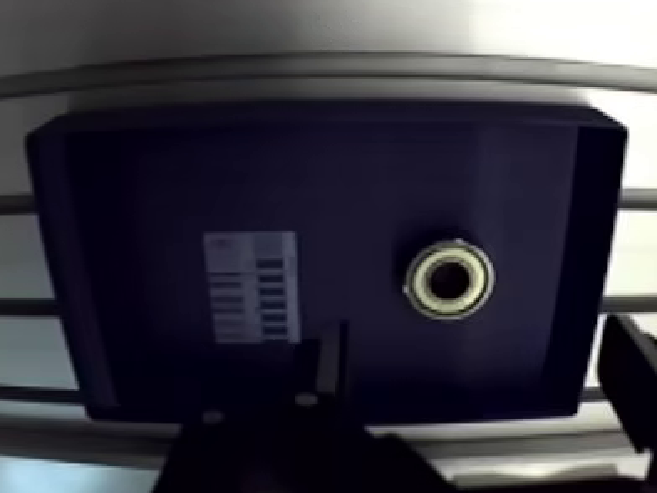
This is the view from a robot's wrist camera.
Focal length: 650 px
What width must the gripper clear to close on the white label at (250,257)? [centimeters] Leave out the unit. 3.6
